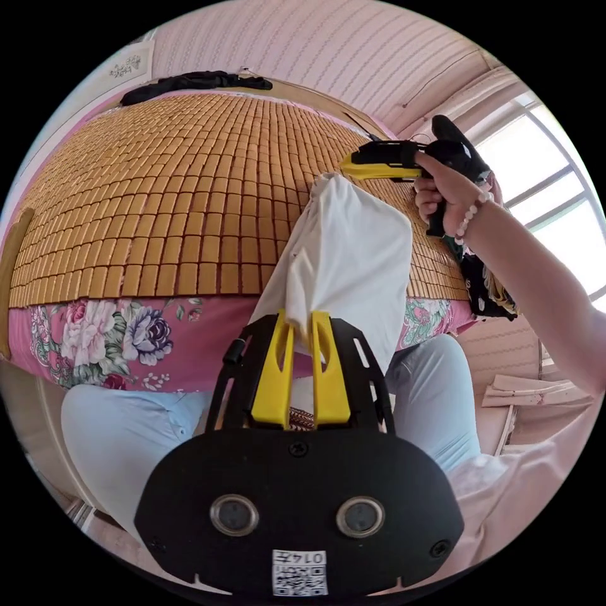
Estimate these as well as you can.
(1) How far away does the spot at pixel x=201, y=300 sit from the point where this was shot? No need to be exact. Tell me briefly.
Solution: Around 166 mm.
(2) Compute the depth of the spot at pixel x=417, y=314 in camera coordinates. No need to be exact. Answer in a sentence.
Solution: Its depth is about 313 mm.
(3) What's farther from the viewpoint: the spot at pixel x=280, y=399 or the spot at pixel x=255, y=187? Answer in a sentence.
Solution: My answer is the spot at pixel x=255, y=187.
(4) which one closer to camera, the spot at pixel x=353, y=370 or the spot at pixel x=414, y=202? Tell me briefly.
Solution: The spot at pixel x=353, y=370.
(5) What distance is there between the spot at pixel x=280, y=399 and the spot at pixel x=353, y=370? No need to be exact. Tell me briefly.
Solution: 35 mm or so.
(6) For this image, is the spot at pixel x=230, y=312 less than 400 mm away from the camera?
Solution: yes
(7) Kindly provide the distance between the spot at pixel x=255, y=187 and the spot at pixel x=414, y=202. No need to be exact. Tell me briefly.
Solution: Roughly 557 mm.
